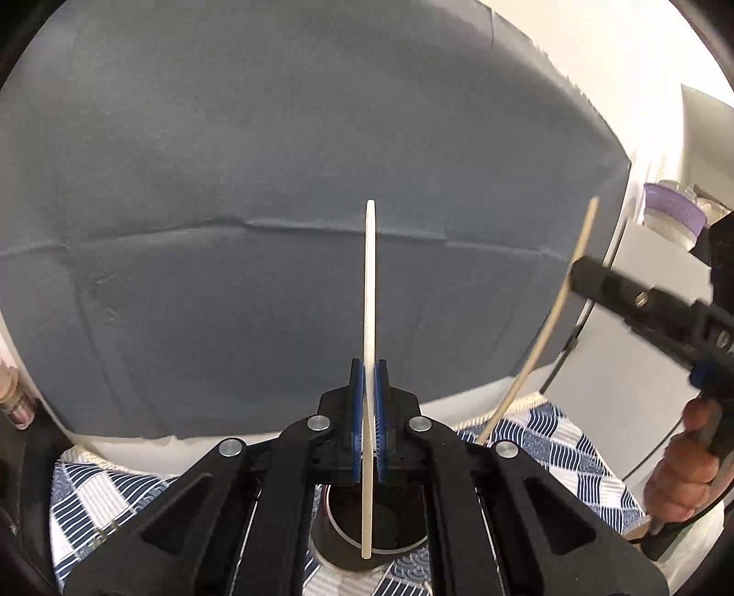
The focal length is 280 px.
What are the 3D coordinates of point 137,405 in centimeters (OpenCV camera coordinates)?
(-29.6, 13.8, 25.8)

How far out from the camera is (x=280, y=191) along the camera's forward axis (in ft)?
0.699

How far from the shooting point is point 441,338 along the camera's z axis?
392mm

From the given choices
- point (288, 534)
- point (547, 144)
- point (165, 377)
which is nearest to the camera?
point (288, 534)

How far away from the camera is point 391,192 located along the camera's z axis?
25.1 cm

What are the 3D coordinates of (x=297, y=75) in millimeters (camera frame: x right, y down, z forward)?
(-54, -177, 167)

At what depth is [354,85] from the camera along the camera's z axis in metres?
0.186

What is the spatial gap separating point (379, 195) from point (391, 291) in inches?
4.25

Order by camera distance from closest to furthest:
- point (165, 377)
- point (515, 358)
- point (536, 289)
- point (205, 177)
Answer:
point (205, 177), point (165, 377), point (536, 289), point (515, 358)

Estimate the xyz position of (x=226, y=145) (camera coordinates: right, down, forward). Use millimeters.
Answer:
(-108, -120, 176)

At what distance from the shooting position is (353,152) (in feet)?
0.717

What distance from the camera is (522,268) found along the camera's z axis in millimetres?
388

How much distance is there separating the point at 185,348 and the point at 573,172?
594mm

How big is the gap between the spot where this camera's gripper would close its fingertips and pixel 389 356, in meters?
0.244

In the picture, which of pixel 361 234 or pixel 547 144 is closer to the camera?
pixel 361 234

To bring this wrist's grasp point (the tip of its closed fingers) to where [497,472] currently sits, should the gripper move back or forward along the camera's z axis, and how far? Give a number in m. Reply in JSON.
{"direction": "back", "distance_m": 0.074}

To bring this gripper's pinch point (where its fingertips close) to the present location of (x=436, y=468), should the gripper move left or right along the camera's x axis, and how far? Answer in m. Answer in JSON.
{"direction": "right", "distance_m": 0.017}

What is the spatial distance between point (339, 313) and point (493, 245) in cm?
21.6

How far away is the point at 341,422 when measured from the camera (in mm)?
82

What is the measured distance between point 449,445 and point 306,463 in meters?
0.038

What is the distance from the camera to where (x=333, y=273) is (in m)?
0.272

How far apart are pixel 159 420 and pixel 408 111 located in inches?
18.44

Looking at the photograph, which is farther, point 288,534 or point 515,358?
point 515,358

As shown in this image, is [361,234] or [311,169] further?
[361,234]

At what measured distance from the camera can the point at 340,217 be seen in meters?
0.245

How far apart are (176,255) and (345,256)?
0.519 feet

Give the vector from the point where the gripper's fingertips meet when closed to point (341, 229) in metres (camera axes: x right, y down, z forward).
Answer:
(-0.022, -0.098, 0.121)
